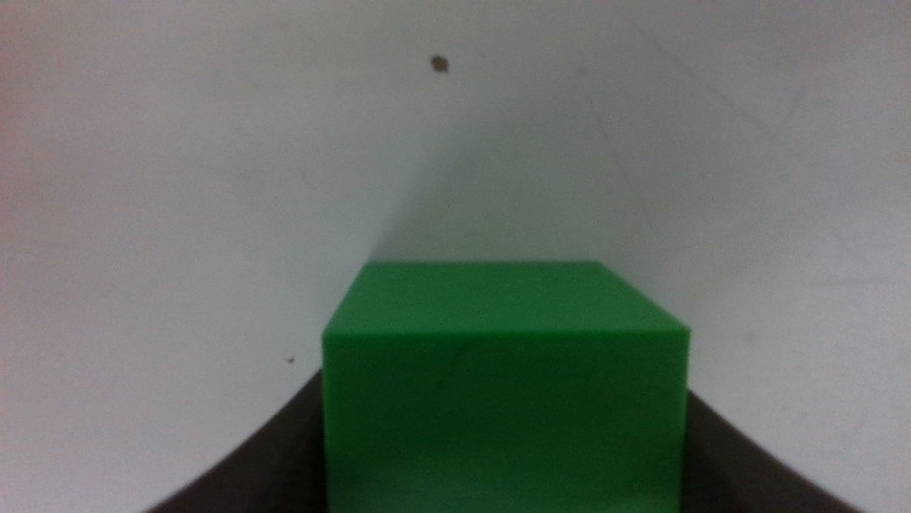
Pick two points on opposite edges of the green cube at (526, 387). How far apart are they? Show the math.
True size ~ 5.4 cm
Edges: (323, 387), (685, 387)
Size in pixels = 685 - 323 = 362 px
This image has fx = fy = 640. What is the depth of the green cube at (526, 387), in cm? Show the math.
Distance = focal length * true size / size in pixels = 640 * 5.4 / 362 = 9.5 cm
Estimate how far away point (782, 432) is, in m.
0.159
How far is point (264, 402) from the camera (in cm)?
15.1
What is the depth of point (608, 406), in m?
0.096
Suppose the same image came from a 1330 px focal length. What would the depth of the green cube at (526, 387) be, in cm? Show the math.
Distance = focal length * true size / size in pixels = 1330 * 5.4 / 362 = 19.8 cm
